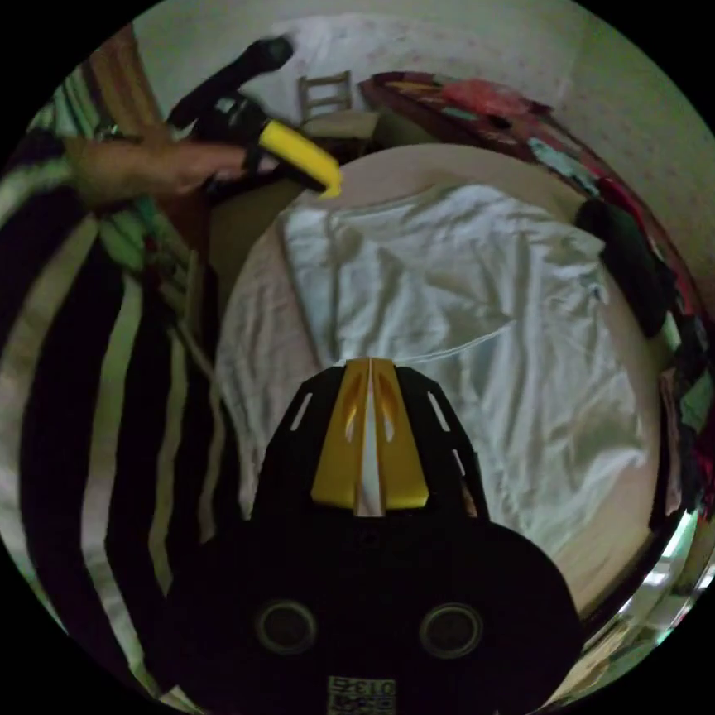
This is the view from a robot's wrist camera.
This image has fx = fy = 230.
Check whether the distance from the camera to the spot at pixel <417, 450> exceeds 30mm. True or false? true
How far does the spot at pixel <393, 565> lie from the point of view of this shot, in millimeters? 38mm
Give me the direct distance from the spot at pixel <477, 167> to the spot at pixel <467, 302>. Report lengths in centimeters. 37.8cm
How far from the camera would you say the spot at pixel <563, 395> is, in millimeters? 215mm
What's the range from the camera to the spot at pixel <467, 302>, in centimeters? 25.4cm
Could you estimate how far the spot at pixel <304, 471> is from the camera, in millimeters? 65mm
